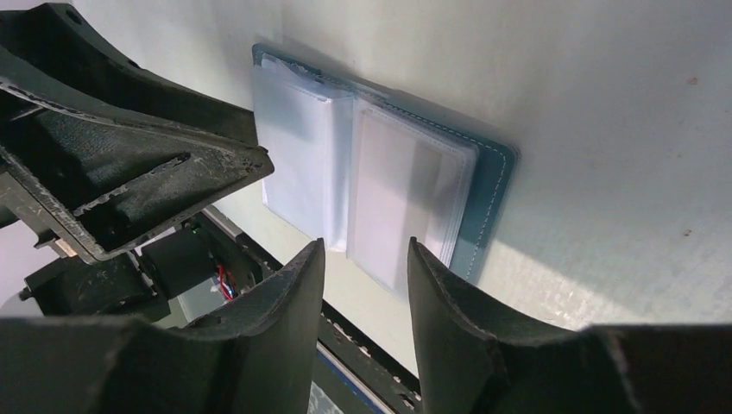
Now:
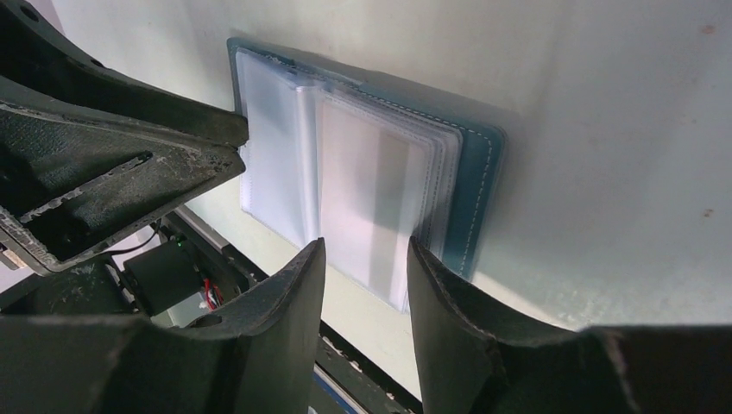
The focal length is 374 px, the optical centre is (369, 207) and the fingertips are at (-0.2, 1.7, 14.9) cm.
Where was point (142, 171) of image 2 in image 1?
[180, 170]
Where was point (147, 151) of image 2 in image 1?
[185, 152]
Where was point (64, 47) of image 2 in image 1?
[104, 48]
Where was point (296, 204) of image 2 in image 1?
[315, 202]
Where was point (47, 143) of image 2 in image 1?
[97, 143]
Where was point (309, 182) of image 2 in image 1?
[332, 183]
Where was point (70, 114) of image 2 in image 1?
[120, 118]
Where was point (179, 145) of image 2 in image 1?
[215, 147]
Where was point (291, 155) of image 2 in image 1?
[310, 157]
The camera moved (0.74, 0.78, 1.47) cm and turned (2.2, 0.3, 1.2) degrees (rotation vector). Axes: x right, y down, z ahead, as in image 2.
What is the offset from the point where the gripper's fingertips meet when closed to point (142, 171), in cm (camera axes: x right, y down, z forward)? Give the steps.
Match in image 1: (180, 170)
Lens distortion: small
Without the rotation = (180, 170) rotated by (-2.2, -0.3, -1.2) degrees = (177, 188)
Parallax in x = 177 − 142 = 35 px
Pixels from centre = 177 − 369 = -192 px
Depth = (focal length × move right − pixels from centre × move ahead) ÷ parallax = (374 × 0.74 − (-192) × 1.47) ÷ 35 = (276.76 − (-282.24)) ÷ 35 = 559 ÷ 35 = 16.0 cm
Right of the camera = (x − centre x) × depth ÷ focal length = (142 − 369) × 16.0 ÷ 374 = -9.7 cm
Down from the camera = (y − centre y) × depth ÷ focal length = (171 − 207) × 16.0 ÷ 374 = -1.5 cm
Offset = (right, down, depth) − fingertips = (-9.7, -1.5, 16.0) − (-0.2, 1.7, 14.9) = (-9.5, -3.2, 1.1) cm
Is that point where the fingertips would close? no
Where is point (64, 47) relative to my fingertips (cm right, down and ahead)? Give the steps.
Match in image 1: (104, 48)
Lens distortion: small
Without the rotation = (104, 48) rotated by (-2.2, -0.3, -1.2) degrees = (102, 70)
Parallax in x = 102 − 64 = 38 px
Pixels from centre = 102 − 369 = -267 px
Depth = (focal length × move right − pixels from centre × move ahead) ÷ parallax = (374 × 0.74 − (-267) × 1.47) ÷ 38 = (276.76 − (-392.49)) ÷ 38 = 669.25 ÷ 38 = 17.6 cm
Right of the camera ≈ -14.6 cm
Down from the camera ≈ -7.7 cm
Offset = (right, down, depth) − fingertips = (-14.6, -7.7, 17.6) − (-0.2, 1.7, 14.9) = (-14.4, -9.4, 2.7) cm
Is that point where the fingertips would close? no
